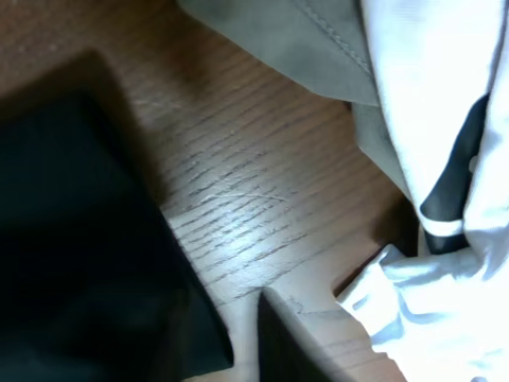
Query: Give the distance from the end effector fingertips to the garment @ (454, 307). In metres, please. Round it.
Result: 0.11 m.
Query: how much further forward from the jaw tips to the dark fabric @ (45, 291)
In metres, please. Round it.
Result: 0.04 m.
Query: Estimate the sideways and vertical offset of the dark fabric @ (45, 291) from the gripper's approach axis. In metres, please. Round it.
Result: 0.08 m left / 0.03 m down.
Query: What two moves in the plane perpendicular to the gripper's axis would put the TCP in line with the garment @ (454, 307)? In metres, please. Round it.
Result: 0.10 m right / 0.04 m down.
